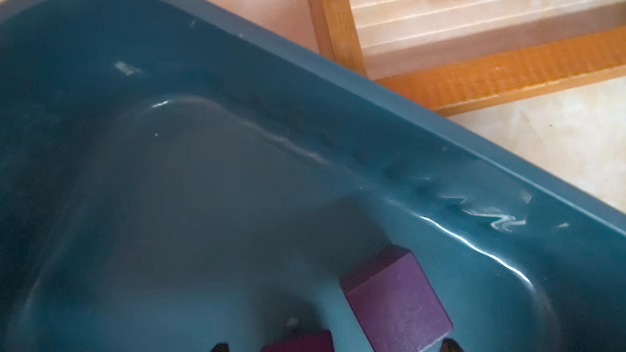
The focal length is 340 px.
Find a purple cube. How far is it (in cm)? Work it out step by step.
Position in the image: (402, 317)
Opposite edges: (361, 325), (431, 287)
Size in pixels = √((431 - 361)² + (325 - 287)²) = 80 px
Physical size ≈ 2.9 cm
Distance from the camera = focal length · physical size / size in pixels = 340 · 2.9 / 80 = 12.3 cm
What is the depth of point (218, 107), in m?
0.15
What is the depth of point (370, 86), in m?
0.10
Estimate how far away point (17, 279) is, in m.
0.14
